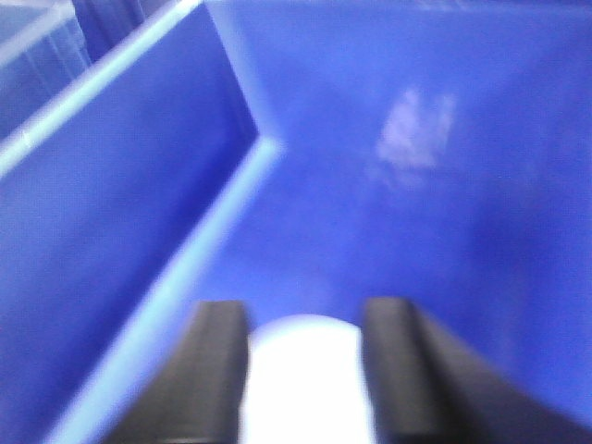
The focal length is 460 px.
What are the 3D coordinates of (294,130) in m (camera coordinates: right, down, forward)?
(-0.001, -0.085, 0.516)

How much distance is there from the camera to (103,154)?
0.357 metres

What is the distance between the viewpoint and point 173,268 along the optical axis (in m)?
0.436

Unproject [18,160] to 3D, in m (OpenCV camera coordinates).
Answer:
(-0.175, -0.029, 0.292)

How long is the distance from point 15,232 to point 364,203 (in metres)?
0.296

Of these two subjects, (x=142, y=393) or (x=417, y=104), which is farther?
(x=417, y=104)

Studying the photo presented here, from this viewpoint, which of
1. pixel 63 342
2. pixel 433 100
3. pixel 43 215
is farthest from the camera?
pixel 433 100

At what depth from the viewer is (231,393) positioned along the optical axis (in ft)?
0.272

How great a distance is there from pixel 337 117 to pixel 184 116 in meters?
0.152

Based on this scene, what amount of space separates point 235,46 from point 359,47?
13.7 cm

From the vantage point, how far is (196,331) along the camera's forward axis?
97 millimetres

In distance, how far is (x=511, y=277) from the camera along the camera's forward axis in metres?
0.376

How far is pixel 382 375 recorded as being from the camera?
87 millimetres

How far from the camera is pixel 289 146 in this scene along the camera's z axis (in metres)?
0.529

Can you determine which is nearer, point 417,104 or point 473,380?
point 473,380

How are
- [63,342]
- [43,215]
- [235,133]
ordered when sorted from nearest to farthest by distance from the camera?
[43,215], [63,342], [235,133]

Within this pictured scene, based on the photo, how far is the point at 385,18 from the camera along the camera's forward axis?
0.373m

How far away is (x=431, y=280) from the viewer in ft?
1.277

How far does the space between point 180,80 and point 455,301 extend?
1.008ft

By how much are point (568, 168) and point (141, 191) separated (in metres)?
0.358

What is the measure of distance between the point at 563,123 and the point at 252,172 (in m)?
0.297

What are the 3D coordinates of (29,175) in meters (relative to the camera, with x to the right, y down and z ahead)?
(-0.174, -0.020, 0.302)

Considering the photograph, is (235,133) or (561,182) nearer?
(561,182)
